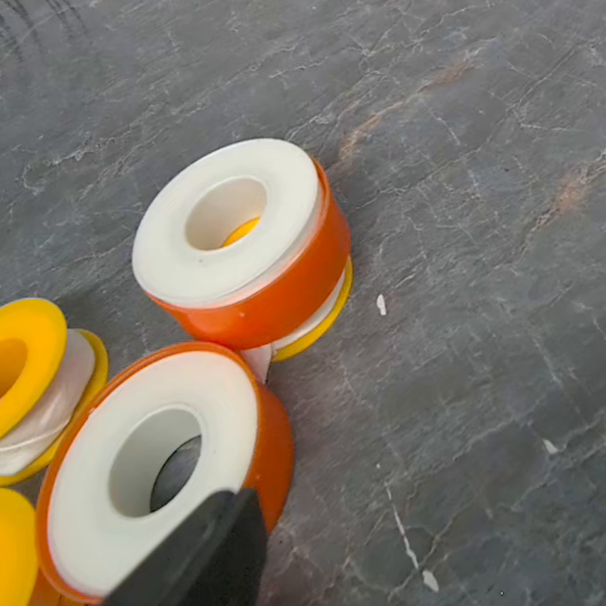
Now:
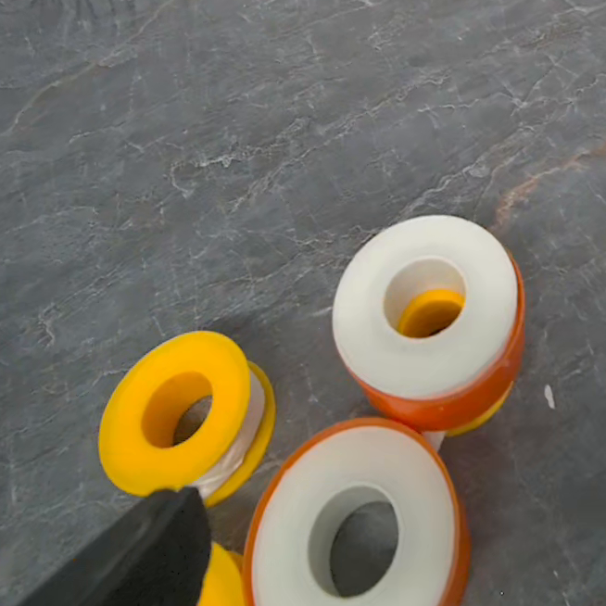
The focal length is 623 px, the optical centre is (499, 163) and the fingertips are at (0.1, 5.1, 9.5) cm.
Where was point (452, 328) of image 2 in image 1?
[252, 233]
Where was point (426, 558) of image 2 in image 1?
[227, 460]
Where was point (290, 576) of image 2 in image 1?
[87, 508]
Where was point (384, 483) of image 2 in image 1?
[190, 401]
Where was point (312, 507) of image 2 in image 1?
[116, 439]
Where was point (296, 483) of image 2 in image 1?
[101, 420]
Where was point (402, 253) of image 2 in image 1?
[208, 179]
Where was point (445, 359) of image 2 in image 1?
[242, 261]
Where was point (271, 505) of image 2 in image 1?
[73, 446]
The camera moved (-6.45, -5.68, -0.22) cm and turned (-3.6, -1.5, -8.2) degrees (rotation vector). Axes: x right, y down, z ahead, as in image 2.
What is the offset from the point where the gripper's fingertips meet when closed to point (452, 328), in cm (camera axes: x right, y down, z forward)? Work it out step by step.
Match in image 1: (252, 233)
Lens distortion: small
Corrected for the turn = (252, 233) rotated by (3.6, 1.5, 8.2) degrees = (267, 159)
Parallax in x = 267 - 452 = -185 px
Pixels from centre = 267 - 499 = -232 px
Depth = (focal length · move right - pixels from centre · move ahead) / parallax = (623 · (-6.45) - (-232) · (-0.22)) / (-185) = (-4018.35 - 51.04) / (-185) = -4069.39 / (-185) = 22.0 cm
Right of the camera ≈ -1.7 cm
Down from the camera ≈ 5.4 cm
From the fingertips = (right, down, depth) - fingertips = (-1.7, 5.4, 22.0) - (0.1, 5.1, 9.5) = (-1.8, 0.3, 12.5) cm
Between the fingers? no
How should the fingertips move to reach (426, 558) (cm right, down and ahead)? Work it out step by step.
Match in image 1: (227, 460)
Lens distortion: small
Corrected for the turn = (227, 460) rotated by (3.6, 1.5, 8.2) degrees = (217, 372)
Parallax in x = 217 - 426 = -209 px
Pixels from centre = 217 - 499 = -282 px
Depth = (focal length · move right - pixels from centre · move ahead) / parallax = (623 · (-6.45) - (-282) · (-0.22)) / (-209) = (-4018.35 - 62.04) / (-209) = -4080.39 / (-209) = 19.5 cm
Right of the camera ≈ -2.3 cm
Down from the camera ≈ 11.5 cm
From the fingertips = (right, down, depth) - fingertips = (-2.3, 11.5, 19.5) - (0.1, 5.1, 9.5) = (-2.4, 6.4, 10.0) cm
Between the fingers? no
